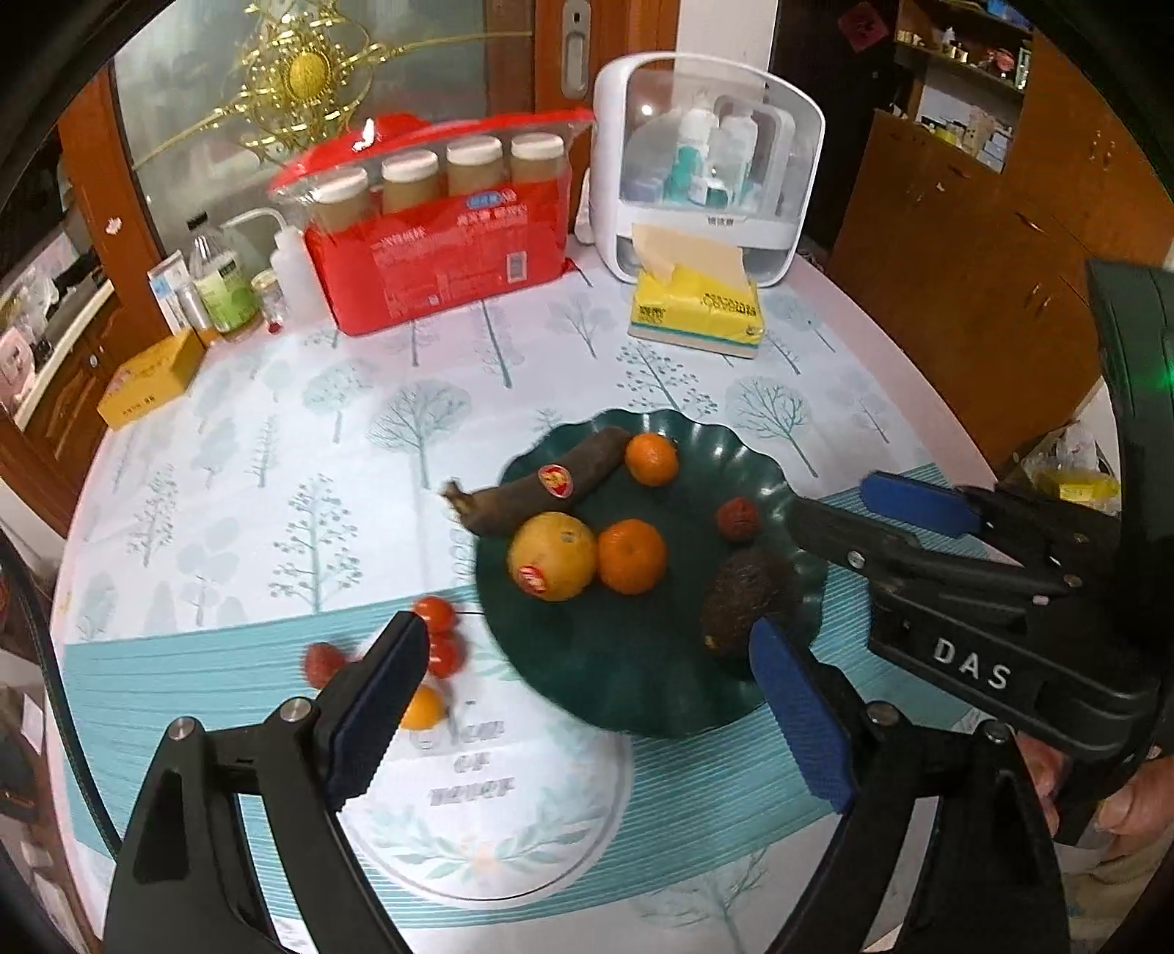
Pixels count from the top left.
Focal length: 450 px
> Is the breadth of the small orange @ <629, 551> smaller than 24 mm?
No.
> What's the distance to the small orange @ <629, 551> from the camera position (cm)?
Approx. 27 cm.
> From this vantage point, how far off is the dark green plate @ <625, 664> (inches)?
Approx. 10 in.
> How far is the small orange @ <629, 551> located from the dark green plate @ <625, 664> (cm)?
Approx. 7 cm.
